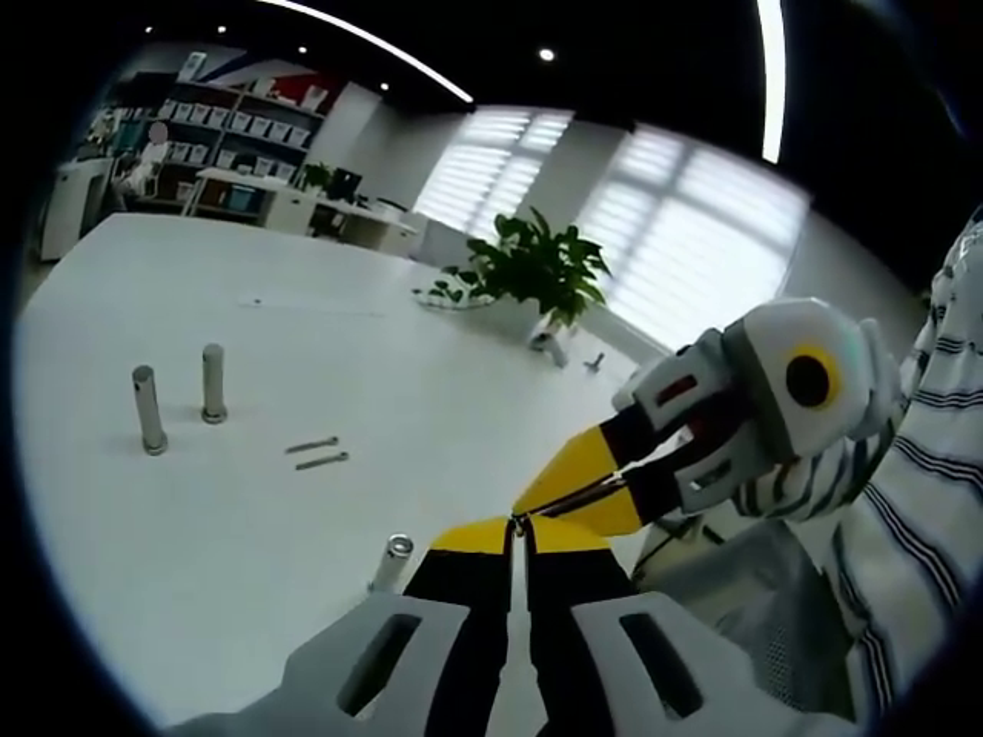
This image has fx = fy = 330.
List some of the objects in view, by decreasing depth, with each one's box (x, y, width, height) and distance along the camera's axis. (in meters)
1. white window blind: [415, 107, 156, 133]; 3.092 m
2. black computer monitor: [326, 169, 36, 34]; 2.743 m
3. green potted plant: [301, 163, 32, 27]; 2.238 m
4. white window blind: [578, 129, 230, 221]; 2.072 m
5. green potted plant: [415, 209, 195, 129]; 0.843 m

